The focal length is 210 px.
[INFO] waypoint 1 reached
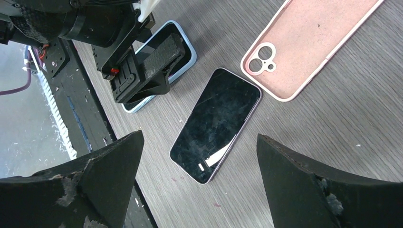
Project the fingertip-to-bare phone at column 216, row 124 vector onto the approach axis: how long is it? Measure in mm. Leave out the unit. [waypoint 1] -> 77
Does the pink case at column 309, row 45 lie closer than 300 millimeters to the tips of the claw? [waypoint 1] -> Yes
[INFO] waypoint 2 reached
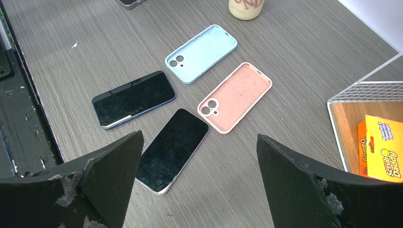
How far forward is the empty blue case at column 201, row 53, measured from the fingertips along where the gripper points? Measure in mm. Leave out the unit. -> 293
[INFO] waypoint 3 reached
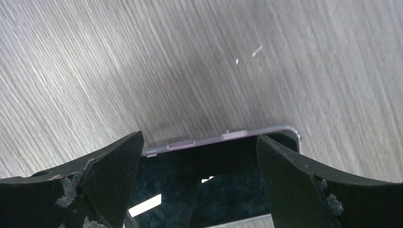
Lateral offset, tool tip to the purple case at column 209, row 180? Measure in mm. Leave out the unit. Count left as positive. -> -8
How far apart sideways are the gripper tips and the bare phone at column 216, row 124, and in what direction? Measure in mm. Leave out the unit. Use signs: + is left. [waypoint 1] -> -20
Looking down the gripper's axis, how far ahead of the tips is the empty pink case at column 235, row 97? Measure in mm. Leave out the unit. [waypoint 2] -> 197
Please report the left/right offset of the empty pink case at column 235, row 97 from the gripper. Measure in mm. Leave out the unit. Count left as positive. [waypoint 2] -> -65
